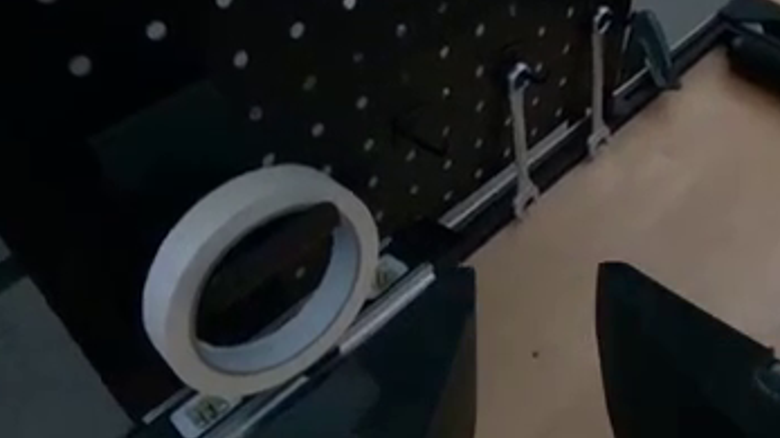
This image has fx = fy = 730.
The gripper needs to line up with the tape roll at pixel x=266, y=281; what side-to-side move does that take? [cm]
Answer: Just about 9.3 centimeters to the left.
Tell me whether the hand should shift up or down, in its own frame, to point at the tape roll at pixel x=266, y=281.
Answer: It's down.
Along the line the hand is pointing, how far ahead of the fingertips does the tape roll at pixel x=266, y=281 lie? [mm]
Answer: Around 169 millimeters to go.
